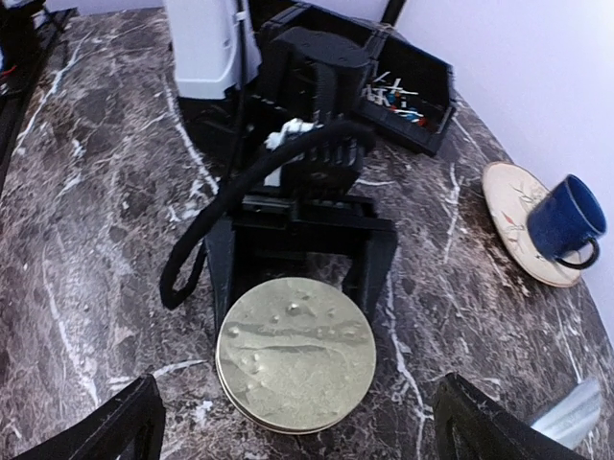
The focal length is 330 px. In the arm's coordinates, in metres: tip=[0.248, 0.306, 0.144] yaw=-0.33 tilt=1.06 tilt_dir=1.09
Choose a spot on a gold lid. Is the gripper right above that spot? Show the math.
Gold lid: pixel (295, 354)
Spot straight below the gripper: (269, 405)
Gap right in the image ~ 0.012 m
Gap up in the image ~ 0.026 m
Image right, in the arm's axes = (cos(yaw), sin(yaw)) = (cos(-0.33), sin(-0.33)) = (0.946, -0.324)
Image up, in the arm's axes = (-sin(yaw), cos(yaw)) = (0.324, 0.946)
Move = gap right * image right + gap up * image up = 0.012 * (0.946, -0.324) + 0.026 * (0.324, 0.946) = (0.020, 0.021) m
New position = tip + move = (0.248, 0.306) + (0.020, 0.021) = (0.268, 0.327) m
Distance to move = sqrt(0.020**2 + 0.021**2) = 0.029 m
Lined up (within 0.02 m)? 0.029 >= 0.02, so no
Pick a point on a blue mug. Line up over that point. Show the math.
Blue mug: pixel (566, 222)
Spot straight below the gripper: (269, 405)
Gap right in the image ~ 0.337 m
Gap up in the image ~ 0.163 m
Image right, in the arm's axes = (cos(yaw), sin(yaw)) = (cos(-0.33), sin(-0.33)) = (0.946, -0.324)
Image up, in the arm's axes = (-sin(yaw), cos(yaw)) = (0.324, 0.946)
Move = gap right * image right + gap up * image up = 0.337 * (0.946, -0.324) + 0.163 * (0.324, 0.946) = (0.372, 0.045) m
New position = tip + move = (0.248, 0.306) + (0.372, 0.045) = (0.620, 0.351) m
Distance to move = sqrt(0.372**2 + 0.045**2) = 0.375 m
Lined up to begin with (within 0.02 m)? 0.375 >= 0.02, so no
